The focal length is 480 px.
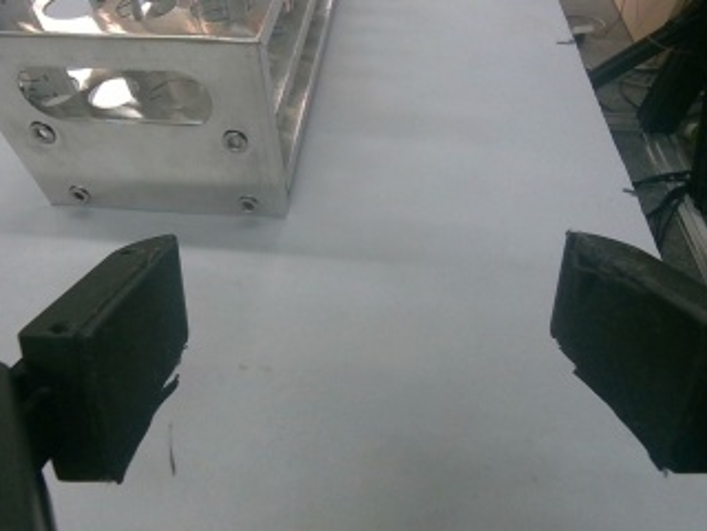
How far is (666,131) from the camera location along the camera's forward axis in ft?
4.387

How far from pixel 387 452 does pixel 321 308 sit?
0.173 ft

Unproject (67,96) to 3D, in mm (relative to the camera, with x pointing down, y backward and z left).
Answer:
(-58, -160, 98)

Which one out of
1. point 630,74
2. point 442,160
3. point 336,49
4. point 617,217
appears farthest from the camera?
point 630,74

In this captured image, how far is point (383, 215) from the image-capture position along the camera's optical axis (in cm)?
19.5

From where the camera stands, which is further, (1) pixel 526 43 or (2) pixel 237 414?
(1) pixel 526 43

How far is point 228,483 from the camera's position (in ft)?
0.427

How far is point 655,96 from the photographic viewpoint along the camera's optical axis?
129.6 cm

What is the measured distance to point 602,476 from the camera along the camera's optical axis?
0.437ft

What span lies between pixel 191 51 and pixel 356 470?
0.130m

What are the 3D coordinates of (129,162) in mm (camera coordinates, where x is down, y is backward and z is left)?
(-38, -175, 83)

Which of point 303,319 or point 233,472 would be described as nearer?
point 233,472

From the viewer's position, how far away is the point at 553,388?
0.149 m

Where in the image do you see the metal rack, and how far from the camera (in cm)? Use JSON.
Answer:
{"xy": [155, 100], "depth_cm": 16.2}

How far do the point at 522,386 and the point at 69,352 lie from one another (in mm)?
127

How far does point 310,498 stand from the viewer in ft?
0.421

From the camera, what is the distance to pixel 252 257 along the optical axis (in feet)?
0.592

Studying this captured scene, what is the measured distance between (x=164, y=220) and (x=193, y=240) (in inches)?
0.70
